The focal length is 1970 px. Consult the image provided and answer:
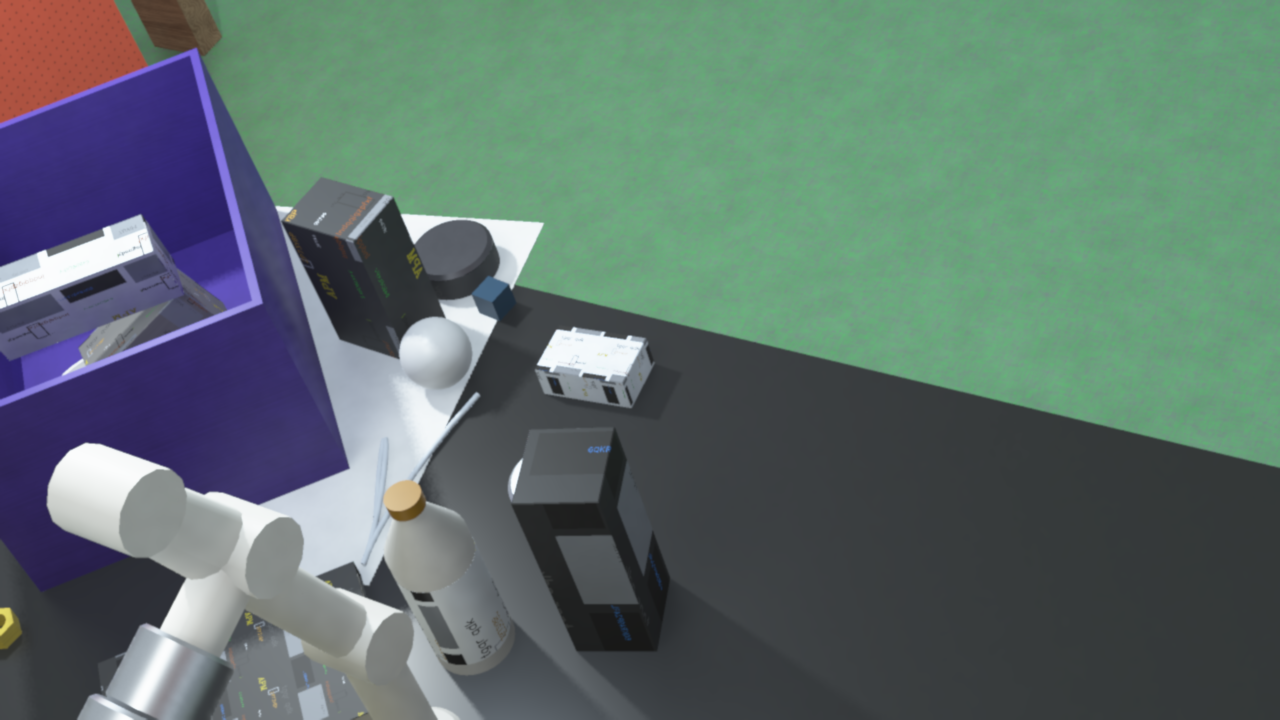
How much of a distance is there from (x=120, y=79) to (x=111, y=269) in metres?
0.289

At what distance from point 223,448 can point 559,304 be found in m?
0.352

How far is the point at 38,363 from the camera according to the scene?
1996 millimetres

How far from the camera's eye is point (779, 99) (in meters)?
3.346

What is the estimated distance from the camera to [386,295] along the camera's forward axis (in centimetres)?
181.9

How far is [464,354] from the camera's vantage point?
5.931ft

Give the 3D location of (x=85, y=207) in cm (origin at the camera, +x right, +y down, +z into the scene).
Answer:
(-56.3, -15.5, 199.7)

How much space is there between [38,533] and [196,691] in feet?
1.873

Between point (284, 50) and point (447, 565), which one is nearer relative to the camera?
point (447, 565)

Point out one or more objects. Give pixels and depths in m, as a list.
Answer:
- ball (435, 353): 1.792 m

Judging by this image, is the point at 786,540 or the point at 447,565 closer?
the point at 447,565

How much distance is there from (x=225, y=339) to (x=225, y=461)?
142 mm

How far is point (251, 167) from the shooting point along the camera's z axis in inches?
78.40

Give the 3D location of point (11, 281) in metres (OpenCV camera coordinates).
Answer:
(-0.546, -0.068, 1.708)

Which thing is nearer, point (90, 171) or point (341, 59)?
point (90, 171)

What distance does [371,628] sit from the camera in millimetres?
1394

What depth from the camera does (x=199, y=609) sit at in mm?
1243

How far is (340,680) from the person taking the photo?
63.35 inches
